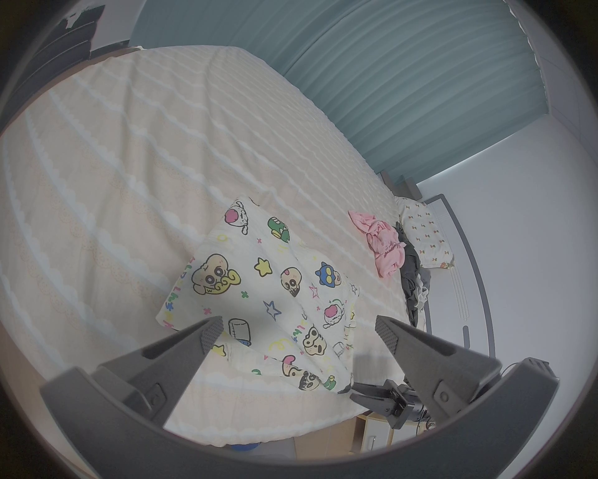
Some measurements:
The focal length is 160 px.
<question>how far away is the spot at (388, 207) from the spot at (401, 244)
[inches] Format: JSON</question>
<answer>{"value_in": 22.3}</answer>
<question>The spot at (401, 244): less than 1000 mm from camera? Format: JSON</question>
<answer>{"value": true}</answer>
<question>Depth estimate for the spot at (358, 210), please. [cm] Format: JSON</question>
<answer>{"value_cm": 61.5}</answer>
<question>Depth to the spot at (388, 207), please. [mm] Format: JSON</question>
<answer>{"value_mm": 1017}</answer>
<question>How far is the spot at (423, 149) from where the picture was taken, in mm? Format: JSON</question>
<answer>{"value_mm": 1213}</answer>
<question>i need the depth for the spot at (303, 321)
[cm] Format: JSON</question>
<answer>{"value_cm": 20.8}</answer>
